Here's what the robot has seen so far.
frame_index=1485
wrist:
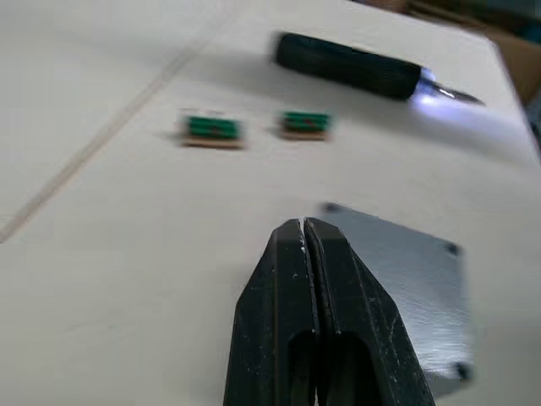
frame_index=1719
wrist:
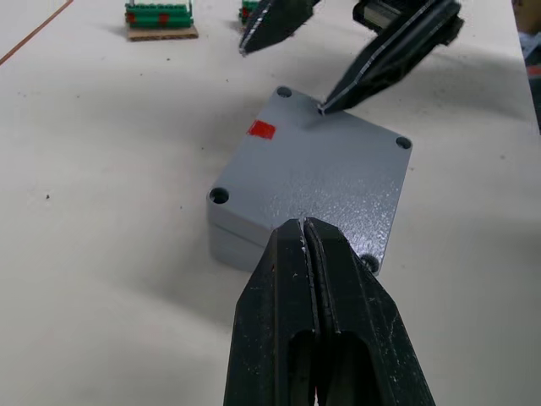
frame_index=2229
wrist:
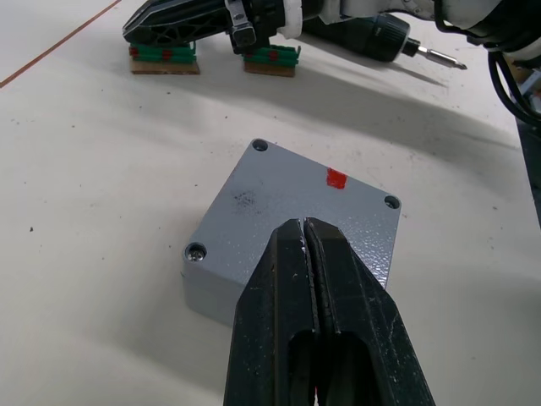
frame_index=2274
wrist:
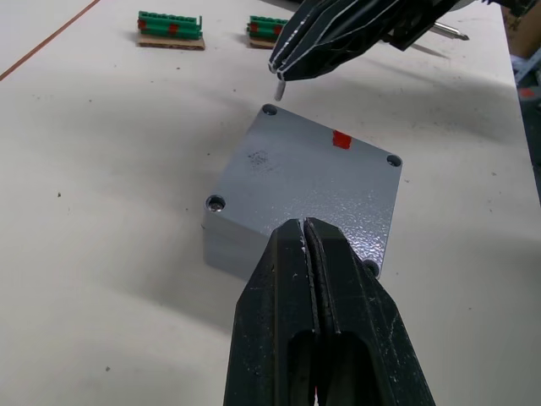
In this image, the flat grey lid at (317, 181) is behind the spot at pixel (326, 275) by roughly 3.1 inches.
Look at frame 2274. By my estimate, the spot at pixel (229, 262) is 6.3 inches from the camera.
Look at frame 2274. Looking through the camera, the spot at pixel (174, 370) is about 5.7 inches away.
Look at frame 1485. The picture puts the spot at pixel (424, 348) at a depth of 5.2 inches.
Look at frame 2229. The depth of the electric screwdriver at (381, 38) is 12.3 inches.
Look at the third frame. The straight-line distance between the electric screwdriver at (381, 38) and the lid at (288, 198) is 9.8 inches.
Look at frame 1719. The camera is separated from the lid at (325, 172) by 5.5 inches.
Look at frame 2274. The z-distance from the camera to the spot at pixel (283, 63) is 5.5 inches.
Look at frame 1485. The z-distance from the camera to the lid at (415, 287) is 5.9 inches.
